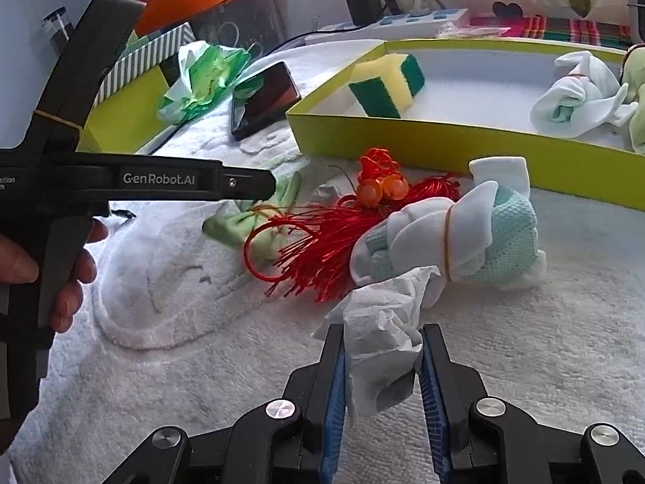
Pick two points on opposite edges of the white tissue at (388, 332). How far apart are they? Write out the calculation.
Real span ≈ 3.5 cm
Opposite edges: (368, 284), (412, 386)
Apparent span = √((412 - 368)² + (386 - 284)²) = 111 px
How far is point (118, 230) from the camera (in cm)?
28.3
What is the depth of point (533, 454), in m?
0.06
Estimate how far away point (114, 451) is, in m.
0.13
